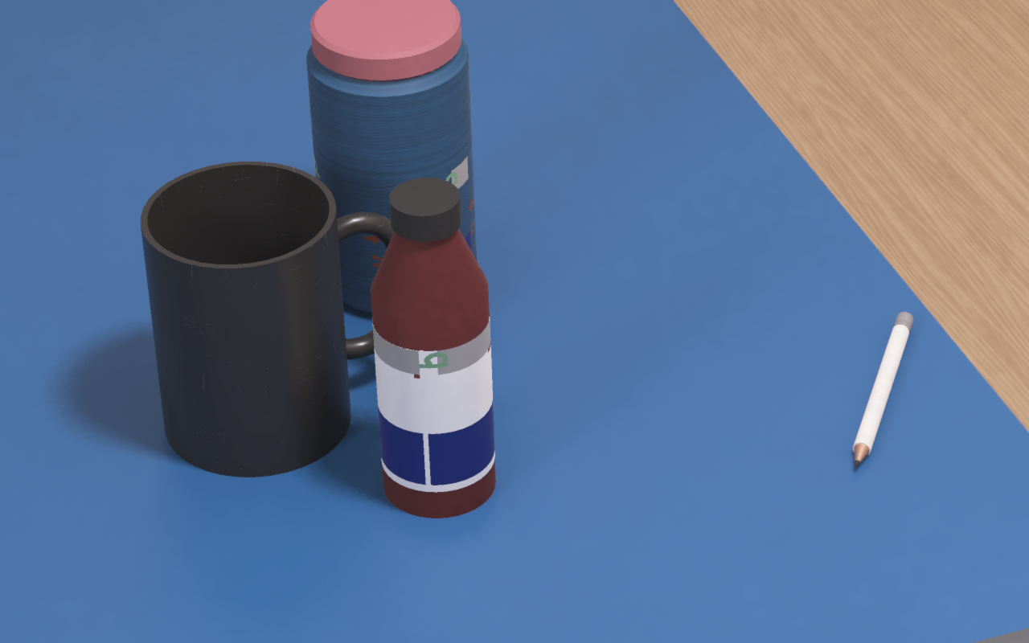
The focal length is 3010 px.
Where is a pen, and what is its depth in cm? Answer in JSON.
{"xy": [882, 387], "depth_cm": 139.6}
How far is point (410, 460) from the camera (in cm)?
132.3
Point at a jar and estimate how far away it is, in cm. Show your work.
Pixel: (387, 115)
Opposite edges: (312, 133), (471, 127)
Size in pixels = sqrt((471 - 312)**2 + (133 - 127)**2) = 159 px
Physical size ~ 7.5 cm
Depth = focal length * physical size / size in pixels = 3010 * 7.5 / 159 = 142.0 cm
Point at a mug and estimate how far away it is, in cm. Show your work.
Pixel: (252, 321)
Opposite edges: (259, 162), (295, 469)
Size in pixels = sqrt((295 - 259)**2 + (469 - 162)**2) = 309 px
Physical size ~ 14.1 cm
Depth = focal length * physical size / size in pixels = 3010 * 14.1 / 309 = 137.3 cm
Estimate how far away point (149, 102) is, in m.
1.639
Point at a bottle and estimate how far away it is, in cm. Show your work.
Pixel: (432, 358)
Opposite edges: (375, 350), (490, 345)
Size in pixels = sqrt((490 - 375)**2 + (350 - 345)**2) = 115 px
Physical size ~ 5.0 cm
Depth = focal length * physical size / size in pixels = 3010 * 5.0 / 115 = 130.9 cm
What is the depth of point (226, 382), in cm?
133.7
